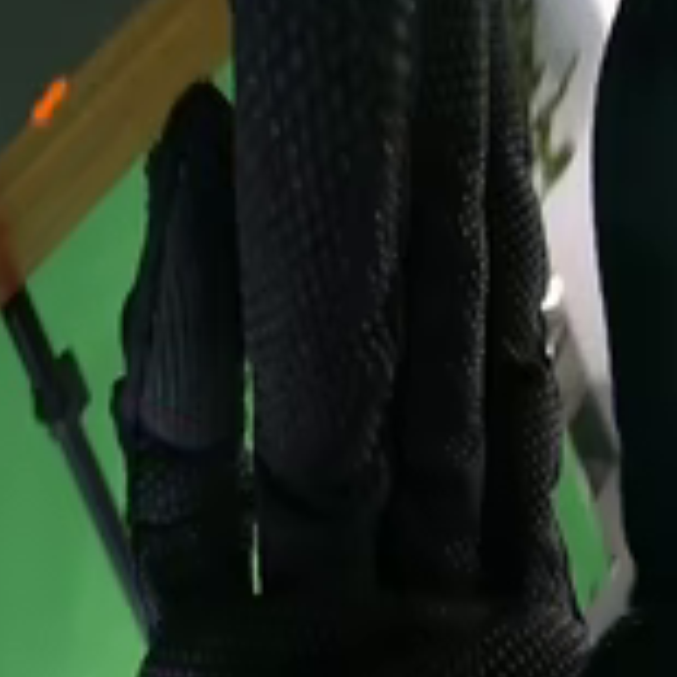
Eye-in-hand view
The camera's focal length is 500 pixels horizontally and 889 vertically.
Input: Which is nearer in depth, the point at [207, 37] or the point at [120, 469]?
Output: the point at [207, 37]
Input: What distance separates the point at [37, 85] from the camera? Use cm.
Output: roughly 26.2 centimeters
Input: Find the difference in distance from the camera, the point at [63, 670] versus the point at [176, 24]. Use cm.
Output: roughly 82.3 centimeters
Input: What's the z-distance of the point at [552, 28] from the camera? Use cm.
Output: roughly 282.5 centimeters
